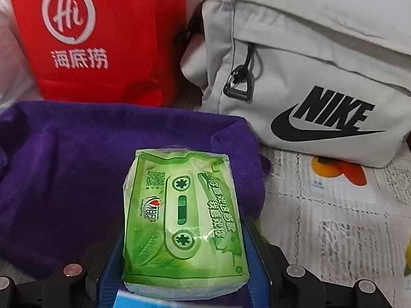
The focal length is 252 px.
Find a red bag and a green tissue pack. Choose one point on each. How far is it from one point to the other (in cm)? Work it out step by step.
Red bag: at (97, 23), depth ~ 24.9 cm
Green tissue pack: at (183, 219), depth ~ 10.7 cm
Gap across the image ~ 20.8 cm
Depth gap = 24.9 - 10.7 = 14.2 cm
Distance = sqrt(gap across the image**2 + depth gap**2) = sqrt(20.8**2 + 14.2**2) = 25.2 cm
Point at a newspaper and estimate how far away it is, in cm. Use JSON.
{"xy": [342, 207], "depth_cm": 24.0}
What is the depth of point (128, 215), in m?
0.11
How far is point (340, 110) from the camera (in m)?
0.23
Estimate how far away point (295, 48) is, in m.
0.22
